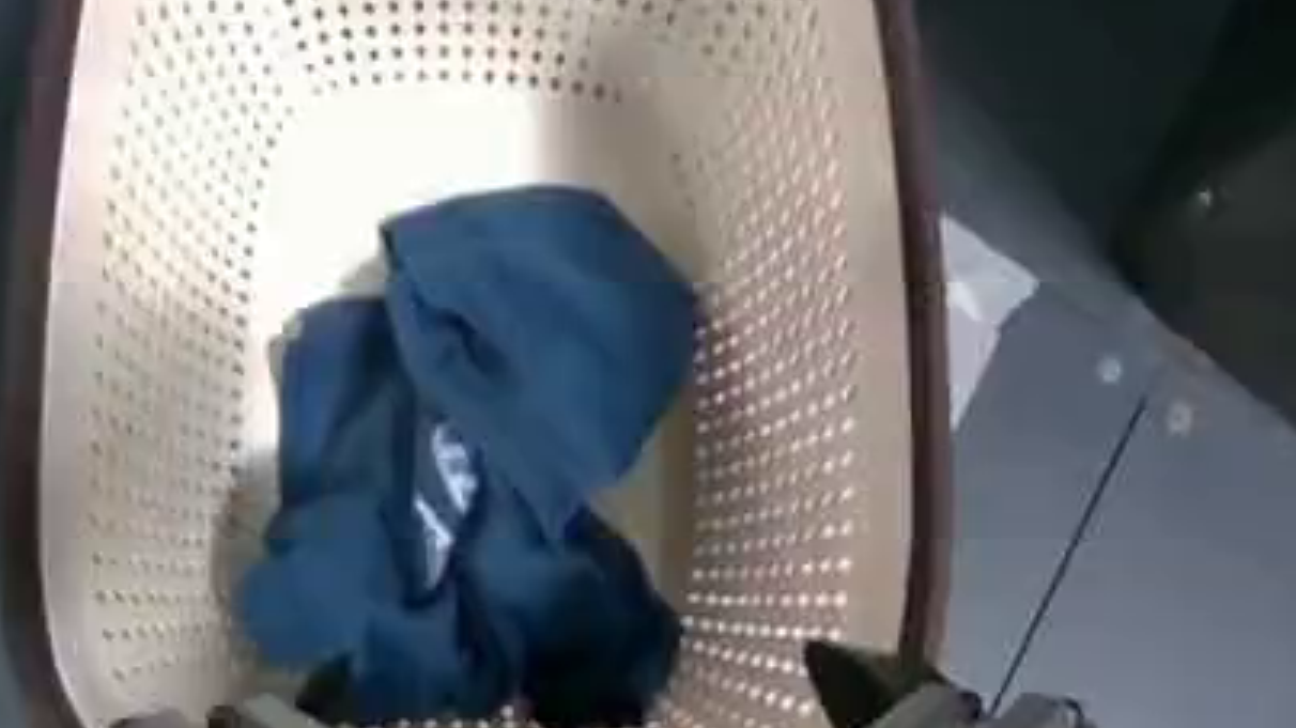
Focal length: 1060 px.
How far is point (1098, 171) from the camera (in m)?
0.636
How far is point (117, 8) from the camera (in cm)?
39.0
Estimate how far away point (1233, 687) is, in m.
0.580
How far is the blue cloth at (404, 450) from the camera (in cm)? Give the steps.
Actual size ≈ 17.6 cm
Edges: (279, 443), (631, 464)
Size in pixels = √((631 − 279)² + (464 − 443)²) = 353 px
Depth = focal length × actual size ÷ size in pixels = 1060 × 17.6 ÷ 353 = 52.8 cm
